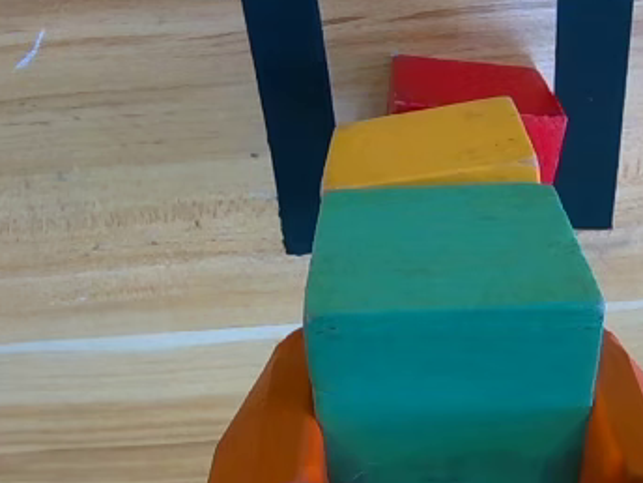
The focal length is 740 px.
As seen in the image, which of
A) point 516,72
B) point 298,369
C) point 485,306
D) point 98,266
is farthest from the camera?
point 98,266

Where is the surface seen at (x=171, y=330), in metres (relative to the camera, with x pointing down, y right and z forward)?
(0.031, -0.050, 0.254)

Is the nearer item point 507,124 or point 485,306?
point 485,306

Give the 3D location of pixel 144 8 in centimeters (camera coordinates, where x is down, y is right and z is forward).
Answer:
(-6.0, -4.5, 20.3)

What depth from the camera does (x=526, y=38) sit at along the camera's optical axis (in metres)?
0.197

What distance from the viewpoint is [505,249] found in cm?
10.9

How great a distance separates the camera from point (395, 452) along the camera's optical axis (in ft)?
0.363

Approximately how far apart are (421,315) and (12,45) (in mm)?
160

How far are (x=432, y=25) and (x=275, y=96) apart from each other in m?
0.047

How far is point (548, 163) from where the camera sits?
0.559 ft

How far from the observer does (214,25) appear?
8.02 inches

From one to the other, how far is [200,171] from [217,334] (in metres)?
0.059

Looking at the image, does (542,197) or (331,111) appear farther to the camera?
(331,111)

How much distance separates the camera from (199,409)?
0.887 feet

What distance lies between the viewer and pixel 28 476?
0.294 m

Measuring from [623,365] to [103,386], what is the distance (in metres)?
0.203

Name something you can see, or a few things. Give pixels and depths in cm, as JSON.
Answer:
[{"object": "green cube", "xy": [449, 341], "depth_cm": 10.1}]

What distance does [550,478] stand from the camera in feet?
0.364
